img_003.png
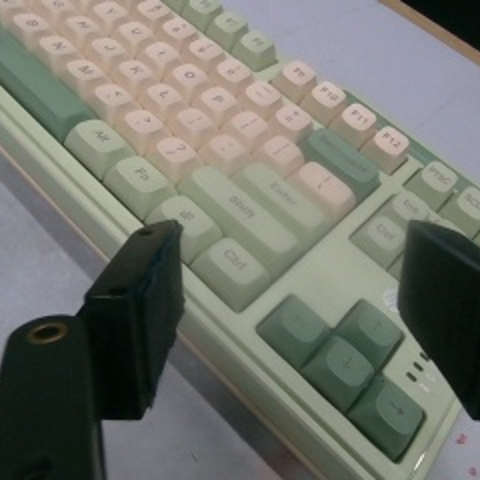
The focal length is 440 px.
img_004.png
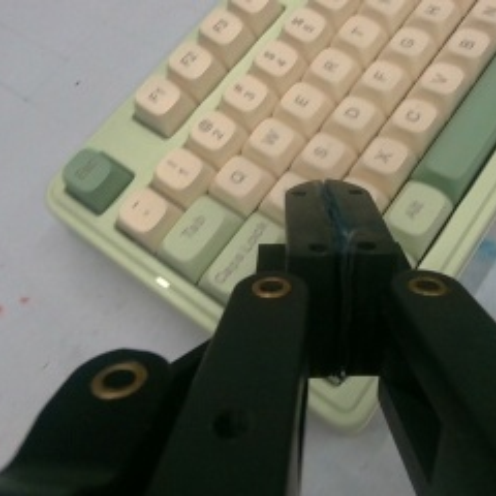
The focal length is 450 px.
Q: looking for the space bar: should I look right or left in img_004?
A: right
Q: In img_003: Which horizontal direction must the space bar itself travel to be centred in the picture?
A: right
